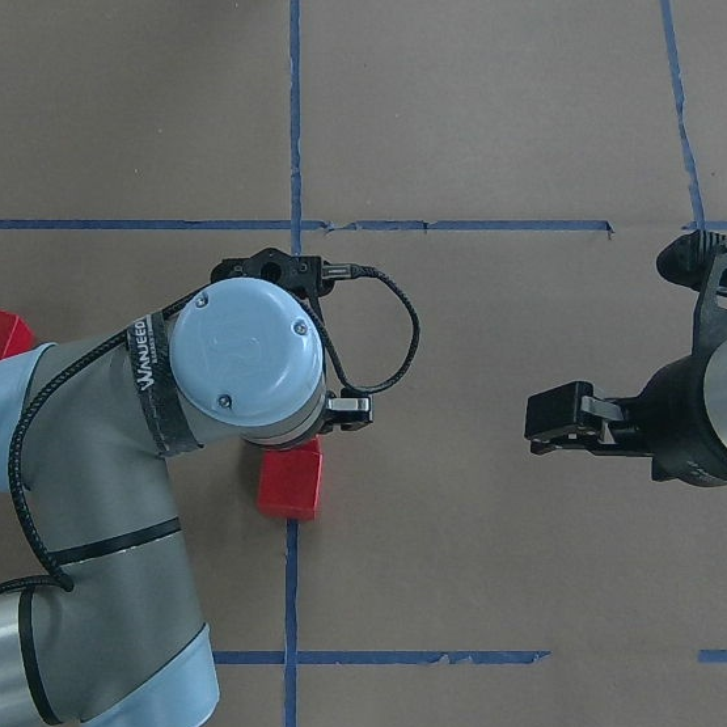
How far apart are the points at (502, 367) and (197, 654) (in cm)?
45.2
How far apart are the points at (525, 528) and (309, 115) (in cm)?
46.0
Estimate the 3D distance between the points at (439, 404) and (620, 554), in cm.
20.1
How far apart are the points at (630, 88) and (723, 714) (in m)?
0.608
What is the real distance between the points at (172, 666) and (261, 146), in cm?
58.2
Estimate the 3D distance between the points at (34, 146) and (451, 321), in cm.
45.5
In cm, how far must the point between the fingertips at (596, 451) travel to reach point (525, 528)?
17.9
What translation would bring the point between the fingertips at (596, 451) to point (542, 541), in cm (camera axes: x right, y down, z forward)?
0.1, 9.8, 15.4
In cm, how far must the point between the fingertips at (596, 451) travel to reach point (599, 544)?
18.9
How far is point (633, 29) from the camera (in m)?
0.983
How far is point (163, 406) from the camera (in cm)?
48.7
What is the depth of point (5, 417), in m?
0.484
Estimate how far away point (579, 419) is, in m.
0.532
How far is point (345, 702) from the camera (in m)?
0.742
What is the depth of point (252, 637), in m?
0.763
